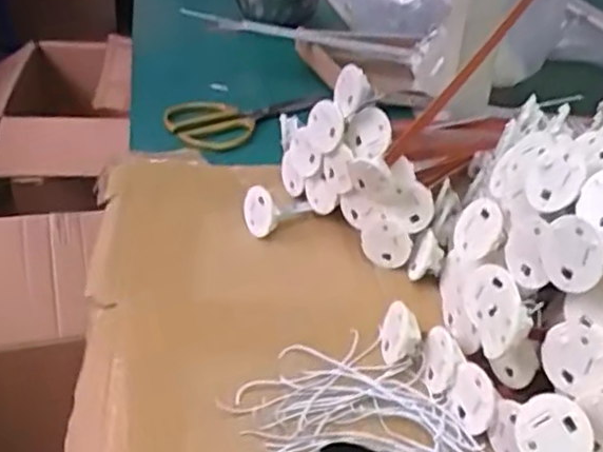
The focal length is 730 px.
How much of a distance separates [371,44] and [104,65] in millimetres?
1465

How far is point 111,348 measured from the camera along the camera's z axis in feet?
1.610

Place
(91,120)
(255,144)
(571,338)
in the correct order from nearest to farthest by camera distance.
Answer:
1. (571,338)
2. (255,144)
3. (91,120)

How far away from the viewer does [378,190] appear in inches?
20.70

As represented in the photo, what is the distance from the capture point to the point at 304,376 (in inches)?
17.41

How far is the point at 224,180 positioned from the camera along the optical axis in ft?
2.091

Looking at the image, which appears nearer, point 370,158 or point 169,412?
point 169,412

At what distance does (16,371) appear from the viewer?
1125mm

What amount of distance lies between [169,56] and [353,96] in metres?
0.418

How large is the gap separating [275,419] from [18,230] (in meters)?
0.915

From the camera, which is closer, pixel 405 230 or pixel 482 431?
pixel 482 431

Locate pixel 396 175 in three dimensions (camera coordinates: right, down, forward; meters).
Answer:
(0.068, -0.036, 0.518)

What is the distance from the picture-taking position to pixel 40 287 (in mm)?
1290

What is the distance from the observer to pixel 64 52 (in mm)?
2197

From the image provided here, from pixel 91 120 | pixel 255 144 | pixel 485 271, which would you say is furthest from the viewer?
pixel 91 120

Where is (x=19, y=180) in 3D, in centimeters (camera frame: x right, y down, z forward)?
(-63.6, -10.4, 169.5)

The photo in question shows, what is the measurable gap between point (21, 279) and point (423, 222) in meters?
0.941

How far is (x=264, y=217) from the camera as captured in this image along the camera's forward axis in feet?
1.853

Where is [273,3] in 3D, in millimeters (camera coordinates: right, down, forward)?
(-37, -300, 982)

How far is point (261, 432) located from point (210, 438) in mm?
28

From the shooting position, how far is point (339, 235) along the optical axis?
0.570 metres

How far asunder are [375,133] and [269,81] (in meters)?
0.425

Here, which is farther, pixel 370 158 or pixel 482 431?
pixel 370 158
